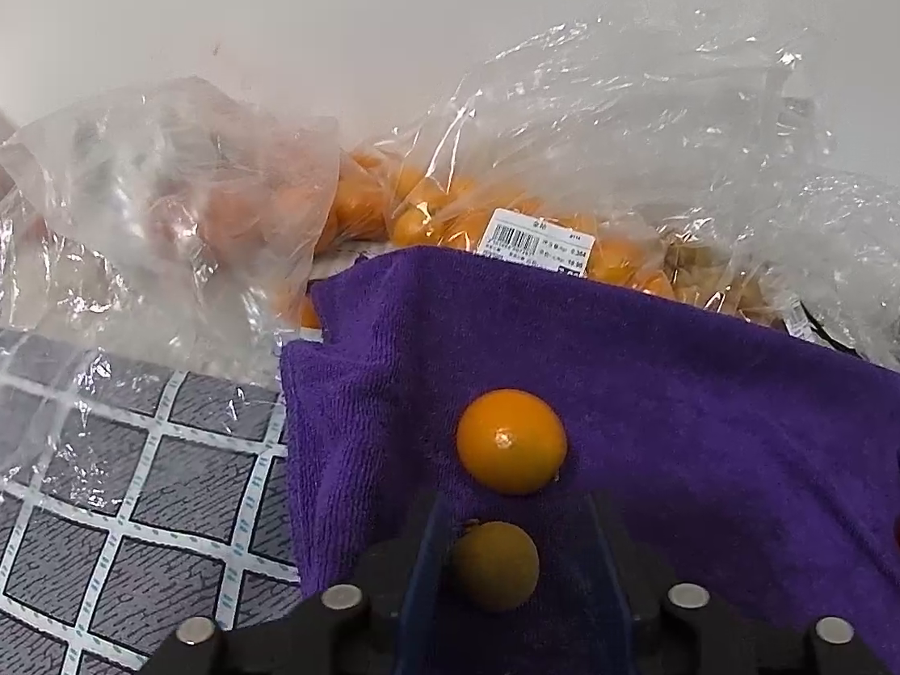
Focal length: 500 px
width of the brighter fruit located at column 510, row 440 in scene:
0.034 meters
lens-to-purple towel distance:
0.210 meters
distance the brighter fruit located at column 510, row 440 to the purple towel located at column 771, row 462:
0.140 meters
